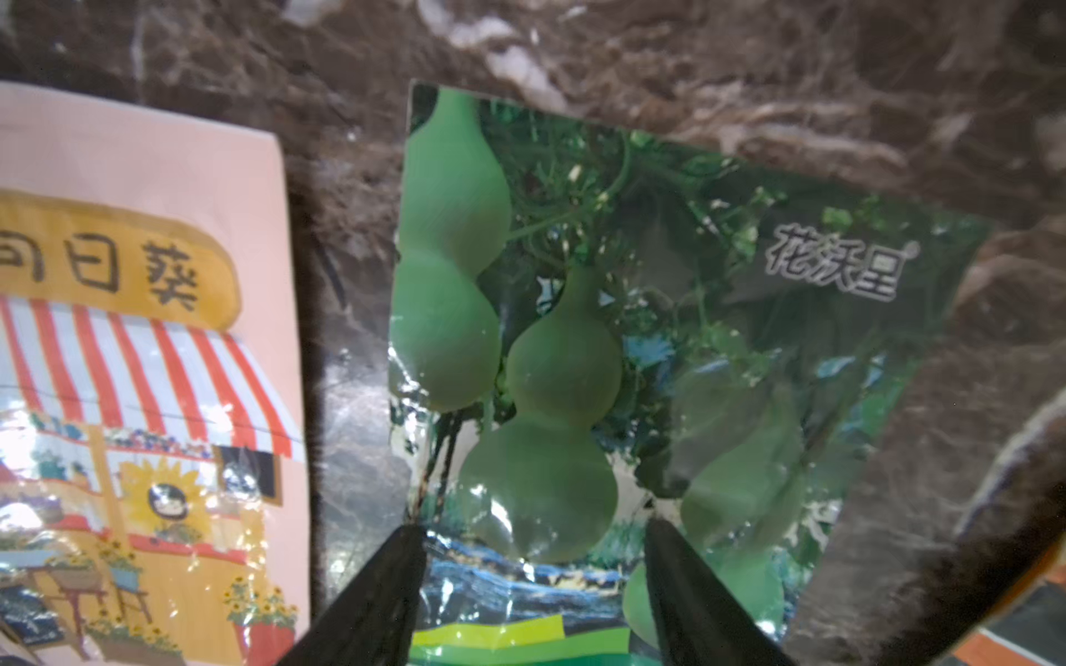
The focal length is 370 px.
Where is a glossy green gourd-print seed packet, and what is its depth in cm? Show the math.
Pixel: (577, 346)
Edges: (391, 366), (857, 472)
Size in the image = √((857 − 391)² + (472 − 366)²) = 478 px
Physical size ≈ 11.3 cm
Depth = focal length × physical size ÷ size in the image = 370 × 11.3 ÷ 478 = 8.7 cm
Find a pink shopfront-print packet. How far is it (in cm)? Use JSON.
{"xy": [145, 404], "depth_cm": 9.3}
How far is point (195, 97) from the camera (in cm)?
7.6
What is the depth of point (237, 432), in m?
0.10
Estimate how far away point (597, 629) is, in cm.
10.9
